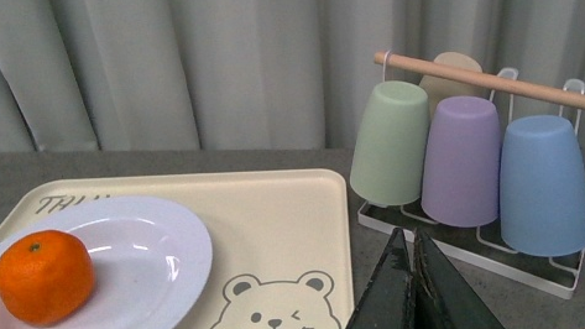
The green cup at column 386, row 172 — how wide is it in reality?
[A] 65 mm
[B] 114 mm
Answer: A
